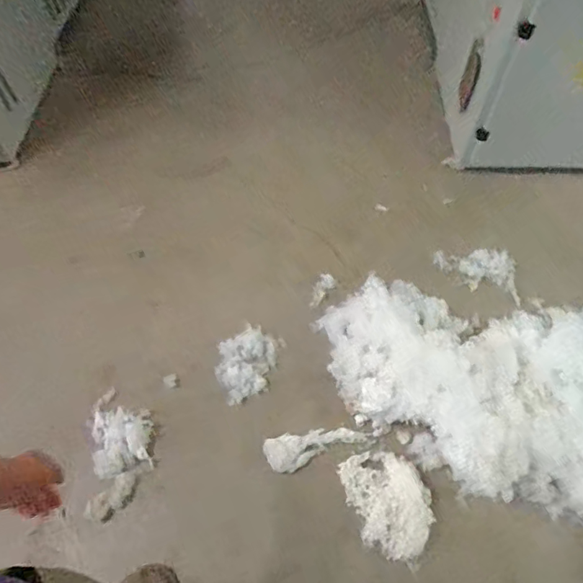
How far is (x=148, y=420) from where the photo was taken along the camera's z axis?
1419 mm

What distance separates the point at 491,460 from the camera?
1236 mm

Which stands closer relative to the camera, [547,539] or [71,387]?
[547,539]

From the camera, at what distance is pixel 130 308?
1.797m

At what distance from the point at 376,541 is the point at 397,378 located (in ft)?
1.386

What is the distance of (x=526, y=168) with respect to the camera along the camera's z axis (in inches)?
80.13

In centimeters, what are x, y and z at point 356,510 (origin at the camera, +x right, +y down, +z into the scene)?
(17.4, 58.4, 128.3)

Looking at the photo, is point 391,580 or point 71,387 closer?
point 391,580

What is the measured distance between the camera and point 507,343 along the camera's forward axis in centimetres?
142.5

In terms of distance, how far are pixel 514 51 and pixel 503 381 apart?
1.135 m

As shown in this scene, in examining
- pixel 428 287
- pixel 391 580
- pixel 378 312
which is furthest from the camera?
pixel 428 287

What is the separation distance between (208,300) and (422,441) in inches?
38.20

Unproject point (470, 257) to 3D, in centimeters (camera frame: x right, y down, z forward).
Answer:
(63.5, -12.2, 170.8)

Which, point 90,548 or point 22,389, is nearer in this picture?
point 90,548

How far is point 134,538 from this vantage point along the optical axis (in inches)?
50.80

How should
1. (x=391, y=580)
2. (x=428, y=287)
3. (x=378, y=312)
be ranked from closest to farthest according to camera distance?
(x=391, y=580), (x=378, y=312), (x=428, y=287)

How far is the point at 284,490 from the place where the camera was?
1.342 metres

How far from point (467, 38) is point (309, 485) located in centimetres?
157.4

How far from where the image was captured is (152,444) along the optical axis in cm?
140.1

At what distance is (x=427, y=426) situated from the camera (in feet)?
4.354

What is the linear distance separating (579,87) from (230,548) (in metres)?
1.909

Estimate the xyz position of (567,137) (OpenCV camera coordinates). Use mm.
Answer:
(1089, -609, 1902)

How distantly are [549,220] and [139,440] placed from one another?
1.869 metres
